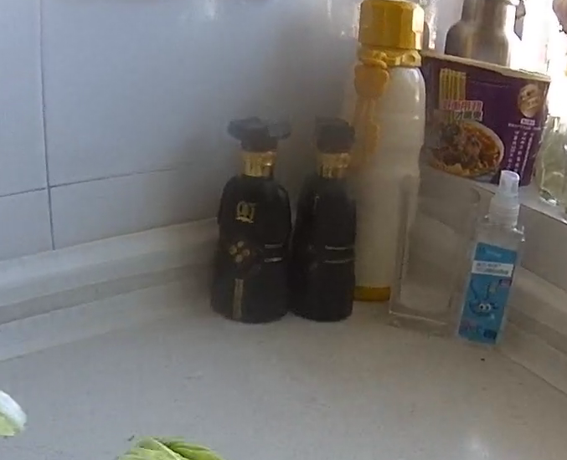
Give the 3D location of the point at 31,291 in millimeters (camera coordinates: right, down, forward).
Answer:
(-178, 38, 418)

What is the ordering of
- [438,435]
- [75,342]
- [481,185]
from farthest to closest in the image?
[481,185], [75,342], [438,435]

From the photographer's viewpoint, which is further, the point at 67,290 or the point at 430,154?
the point at 430,154

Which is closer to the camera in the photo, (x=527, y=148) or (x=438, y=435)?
(x=438, y=435)

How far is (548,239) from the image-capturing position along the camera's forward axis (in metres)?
0.46

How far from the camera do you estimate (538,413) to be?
0.39m

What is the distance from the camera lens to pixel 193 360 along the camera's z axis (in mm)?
415

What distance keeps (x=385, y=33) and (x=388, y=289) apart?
210mm

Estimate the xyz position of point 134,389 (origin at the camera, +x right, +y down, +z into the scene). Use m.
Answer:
(-0.094, 0.099, 0.377)

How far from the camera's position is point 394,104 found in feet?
1.52

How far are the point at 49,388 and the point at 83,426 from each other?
0.163 ft

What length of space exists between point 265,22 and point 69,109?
0.17 m

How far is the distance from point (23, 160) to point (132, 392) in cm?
17.5

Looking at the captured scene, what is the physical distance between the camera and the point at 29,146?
15.73 inches

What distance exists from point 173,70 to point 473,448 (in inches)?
12.91

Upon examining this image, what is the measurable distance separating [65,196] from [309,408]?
224 mm

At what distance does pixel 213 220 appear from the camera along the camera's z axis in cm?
50.1

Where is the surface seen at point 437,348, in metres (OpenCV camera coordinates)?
(0.117, 0.086, 0.459)

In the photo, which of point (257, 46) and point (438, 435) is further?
point (257, 46)

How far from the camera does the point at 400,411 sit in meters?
0.38

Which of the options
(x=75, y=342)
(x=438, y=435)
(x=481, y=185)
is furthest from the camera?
(x=481, y=185)

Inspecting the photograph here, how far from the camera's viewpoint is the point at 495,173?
1.699 ft

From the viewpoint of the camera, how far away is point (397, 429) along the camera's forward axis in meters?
0.36
